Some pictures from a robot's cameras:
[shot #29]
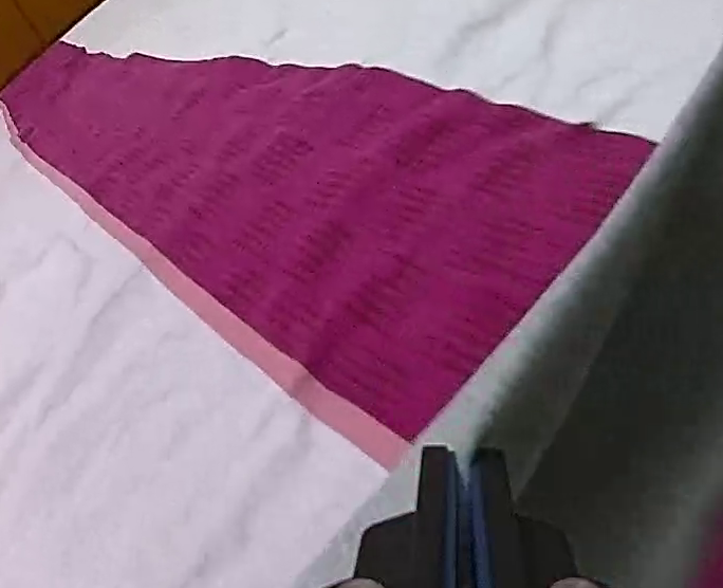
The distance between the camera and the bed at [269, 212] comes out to 37 cm.
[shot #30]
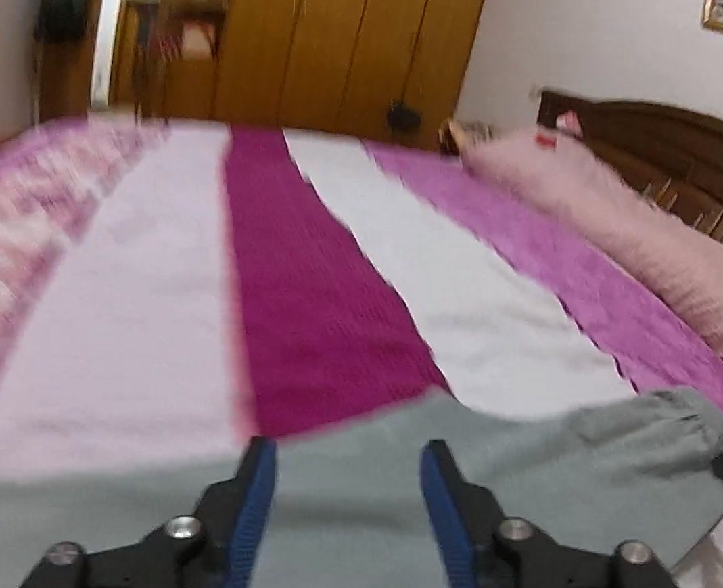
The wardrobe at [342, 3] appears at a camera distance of 220 cm.
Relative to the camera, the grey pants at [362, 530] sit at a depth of 21 cm.
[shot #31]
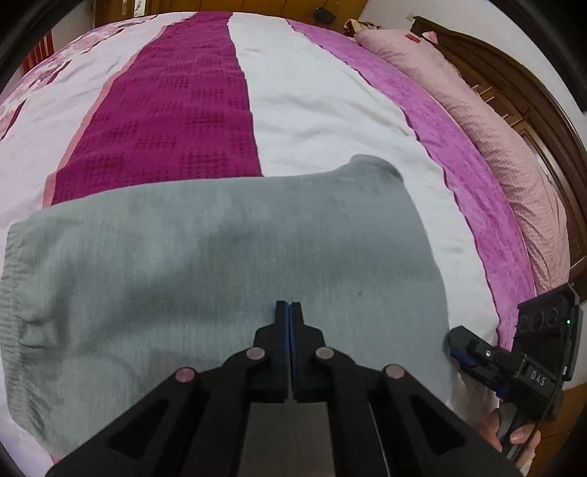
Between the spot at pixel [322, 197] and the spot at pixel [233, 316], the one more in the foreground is the spot at pixel [233, 316].
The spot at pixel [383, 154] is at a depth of 24 cm.
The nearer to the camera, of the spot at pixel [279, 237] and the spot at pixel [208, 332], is the spot at pixel [208, 332].
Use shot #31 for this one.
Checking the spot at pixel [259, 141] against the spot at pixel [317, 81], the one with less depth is the spot at pixel [259, 141].
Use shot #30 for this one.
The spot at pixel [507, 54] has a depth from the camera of 223 cm.
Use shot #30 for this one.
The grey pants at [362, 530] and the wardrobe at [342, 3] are 284 cm apart.
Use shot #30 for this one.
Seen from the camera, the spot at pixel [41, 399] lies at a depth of 22 cm.
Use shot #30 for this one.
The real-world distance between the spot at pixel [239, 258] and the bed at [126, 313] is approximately 17 cm.
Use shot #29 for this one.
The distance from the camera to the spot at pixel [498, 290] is 26 cm.
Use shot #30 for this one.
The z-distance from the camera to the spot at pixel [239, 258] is 47 cm.
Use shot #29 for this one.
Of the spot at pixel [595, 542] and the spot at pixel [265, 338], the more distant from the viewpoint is the spot at pixel [265, 338].
